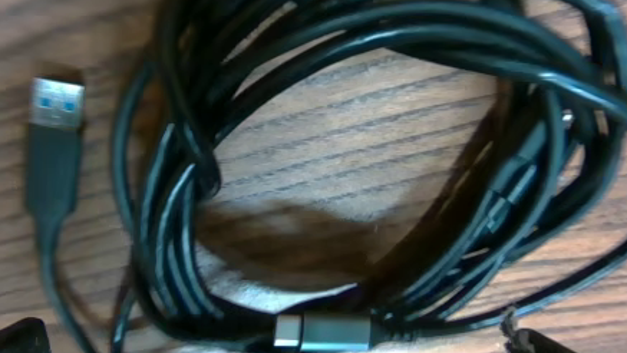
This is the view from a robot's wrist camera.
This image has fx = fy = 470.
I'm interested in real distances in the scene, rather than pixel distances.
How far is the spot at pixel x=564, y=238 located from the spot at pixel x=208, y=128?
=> ~13.2cm
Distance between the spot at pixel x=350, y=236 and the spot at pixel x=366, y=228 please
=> ~0.6cm
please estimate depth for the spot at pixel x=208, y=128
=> ~10.7cm
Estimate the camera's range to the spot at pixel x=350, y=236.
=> ~15.5cm
